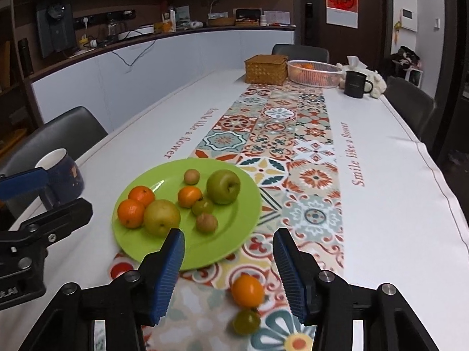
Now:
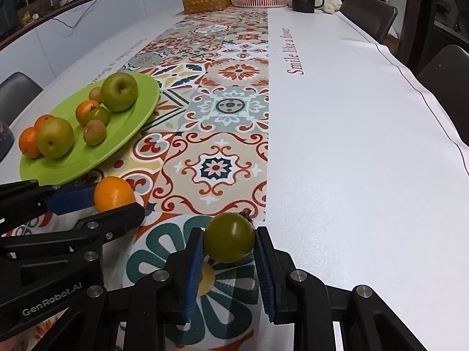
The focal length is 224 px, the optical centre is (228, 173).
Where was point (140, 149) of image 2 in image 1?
[249, 247]
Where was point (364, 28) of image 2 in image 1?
[406, 118]
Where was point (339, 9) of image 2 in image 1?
[383, 93]
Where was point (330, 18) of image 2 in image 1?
[377, 106]
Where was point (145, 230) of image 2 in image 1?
[264, 313]
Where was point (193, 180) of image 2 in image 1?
hidden
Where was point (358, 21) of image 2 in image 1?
[401, 109]
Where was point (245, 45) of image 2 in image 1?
[314, 143]
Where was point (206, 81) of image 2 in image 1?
[291, 185]
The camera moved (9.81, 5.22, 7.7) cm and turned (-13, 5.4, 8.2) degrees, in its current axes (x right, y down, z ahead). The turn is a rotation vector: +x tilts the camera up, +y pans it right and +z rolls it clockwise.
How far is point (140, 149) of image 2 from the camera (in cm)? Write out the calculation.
Same point in image 1: (249, 247)
Lens distortion: too large to triangulate
Estimated depth ≈ 21.6 cm
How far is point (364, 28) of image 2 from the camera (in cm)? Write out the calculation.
Same point in image 1: (406, 118)
Lens distortion: too large to triangulate
Estimated depth ≈ 50.5 cm
